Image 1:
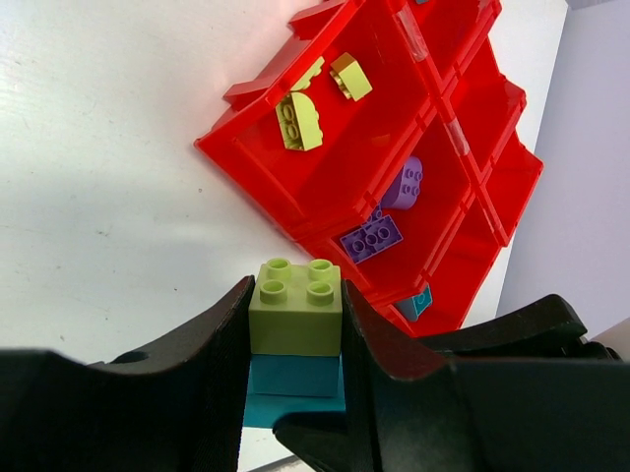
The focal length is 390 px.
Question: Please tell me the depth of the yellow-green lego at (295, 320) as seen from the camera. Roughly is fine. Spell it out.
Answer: thirteen centimetres

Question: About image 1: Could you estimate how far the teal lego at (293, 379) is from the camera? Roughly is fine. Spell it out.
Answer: fourteen centimetres

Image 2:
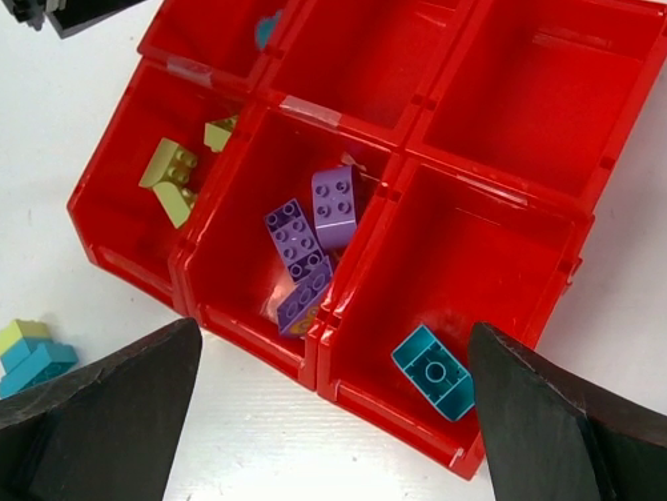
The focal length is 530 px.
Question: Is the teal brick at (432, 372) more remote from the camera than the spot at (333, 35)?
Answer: no

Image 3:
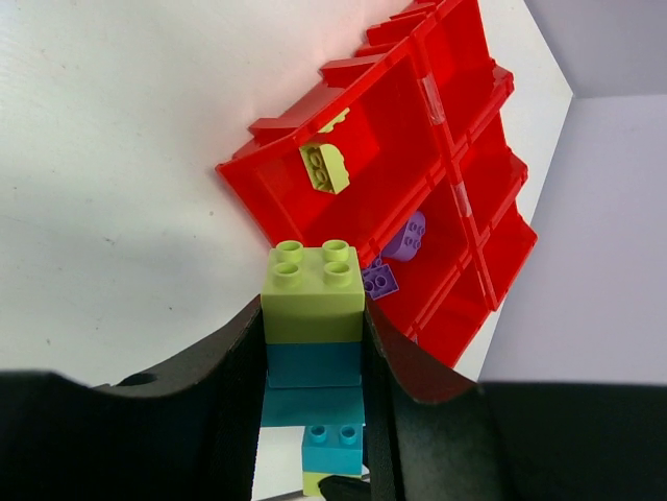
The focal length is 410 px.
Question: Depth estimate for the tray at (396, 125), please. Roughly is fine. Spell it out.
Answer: thirty-nine centimetres

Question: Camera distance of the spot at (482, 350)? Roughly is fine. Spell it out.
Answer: seventy-four centimetres

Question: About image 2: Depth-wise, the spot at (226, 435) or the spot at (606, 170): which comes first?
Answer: the spot at (606, 170)

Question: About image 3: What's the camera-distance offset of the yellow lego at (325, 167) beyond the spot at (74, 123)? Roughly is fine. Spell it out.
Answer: eleven centimetres

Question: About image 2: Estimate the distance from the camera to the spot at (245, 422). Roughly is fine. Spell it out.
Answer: forty-two centimetres

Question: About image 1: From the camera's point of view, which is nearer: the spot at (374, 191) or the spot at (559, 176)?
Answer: the spot at (374, 191)

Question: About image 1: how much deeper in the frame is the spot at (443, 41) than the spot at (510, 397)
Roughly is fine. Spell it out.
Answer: thirty-four centimetres

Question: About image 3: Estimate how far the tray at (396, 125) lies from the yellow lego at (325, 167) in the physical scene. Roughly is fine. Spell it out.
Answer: nine centimetres

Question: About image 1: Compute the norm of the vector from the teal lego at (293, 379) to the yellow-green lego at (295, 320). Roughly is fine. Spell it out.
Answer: three centimetres

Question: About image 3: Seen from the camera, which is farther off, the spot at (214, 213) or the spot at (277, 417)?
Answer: the spot at (214, 213)

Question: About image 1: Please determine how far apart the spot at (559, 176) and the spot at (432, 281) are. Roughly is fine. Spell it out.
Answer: thirty-six centimetres

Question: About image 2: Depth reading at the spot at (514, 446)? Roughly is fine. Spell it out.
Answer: ten centimetres

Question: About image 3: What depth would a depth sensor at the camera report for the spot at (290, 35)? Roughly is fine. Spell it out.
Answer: thirty-four centimetres

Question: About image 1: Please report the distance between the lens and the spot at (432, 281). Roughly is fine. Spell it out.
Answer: fifty-one centimetres

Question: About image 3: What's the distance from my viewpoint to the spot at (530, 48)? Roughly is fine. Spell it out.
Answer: sixty centimetres

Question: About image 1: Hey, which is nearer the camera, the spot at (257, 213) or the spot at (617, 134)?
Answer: the spot at (257, 213)

